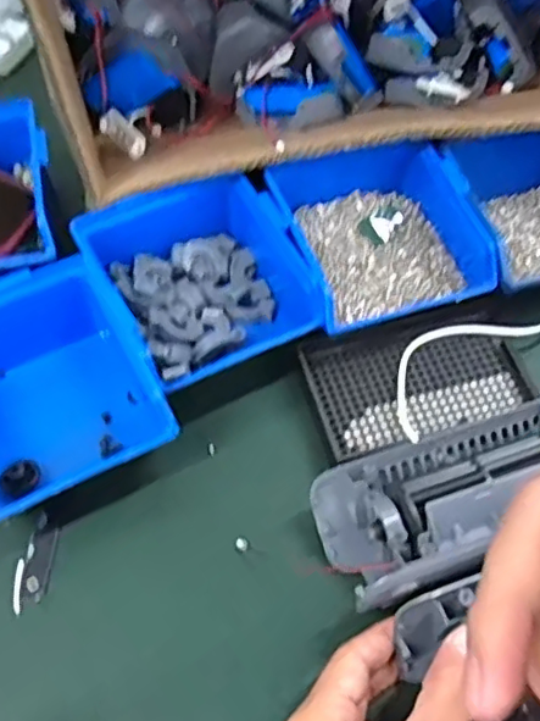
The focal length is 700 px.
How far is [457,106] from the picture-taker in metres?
0.532

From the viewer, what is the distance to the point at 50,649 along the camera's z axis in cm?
37.2

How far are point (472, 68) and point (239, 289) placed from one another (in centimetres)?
24.9

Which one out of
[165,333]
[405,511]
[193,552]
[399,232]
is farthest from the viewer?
[399,232]

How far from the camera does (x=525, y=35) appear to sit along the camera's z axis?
2.046 ft

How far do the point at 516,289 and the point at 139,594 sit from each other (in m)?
0.309

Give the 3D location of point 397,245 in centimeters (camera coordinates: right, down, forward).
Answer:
(9.1, -7.9, 50.7)

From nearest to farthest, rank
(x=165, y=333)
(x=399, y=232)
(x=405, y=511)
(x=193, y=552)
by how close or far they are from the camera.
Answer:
(x=405, y=511) → (x=193, y=552) → (x=165, y=333) → (x=399, y=232)

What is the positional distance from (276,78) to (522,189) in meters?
0.206

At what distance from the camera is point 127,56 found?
503mm

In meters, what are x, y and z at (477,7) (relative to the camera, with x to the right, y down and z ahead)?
(0.152, -0.253, 0.541)

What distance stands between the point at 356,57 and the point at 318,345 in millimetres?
219

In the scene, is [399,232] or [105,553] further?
[399,232]

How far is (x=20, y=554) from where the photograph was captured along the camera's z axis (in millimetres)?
399

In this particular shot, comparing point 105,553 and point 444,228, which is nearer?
point 105,553

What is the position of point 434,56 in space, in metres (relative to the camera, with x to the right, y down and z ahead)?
(0.121, -0.219, 0.540)

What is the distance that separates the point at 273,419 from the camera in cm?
44.3

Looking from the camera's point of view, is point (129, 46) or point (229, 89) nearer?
point (129, 46)

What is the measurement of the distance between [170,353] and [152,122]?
0.723 ft

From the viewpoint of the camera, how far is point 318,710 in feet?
0.937

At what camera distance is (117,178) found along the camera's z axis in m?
0.510

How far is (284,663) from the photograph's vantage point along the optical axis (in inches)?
14.22

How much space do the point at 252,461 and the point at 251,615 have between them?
0.308 ft
